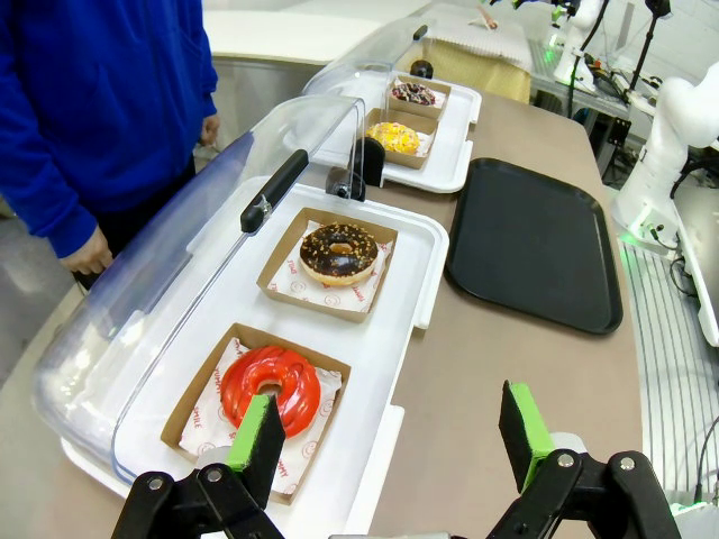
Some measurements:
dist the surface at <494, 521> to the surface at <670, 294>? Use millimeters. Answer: 733
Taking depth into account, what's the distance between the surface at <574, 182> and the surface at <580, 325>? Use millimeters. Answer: 364
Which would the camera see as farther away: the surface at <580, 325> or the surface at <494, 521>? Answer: surface at <580, 325>
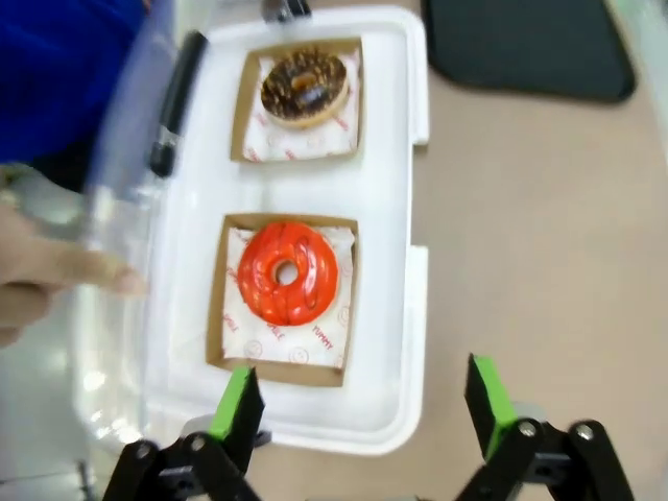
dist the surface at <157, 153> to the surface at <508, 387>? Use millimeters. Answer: 328
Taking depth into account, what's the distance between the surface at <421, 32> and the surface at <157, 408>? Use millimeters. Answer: 490
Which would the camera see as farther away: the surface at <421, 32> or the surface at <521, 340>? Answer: surface at <421, 32>
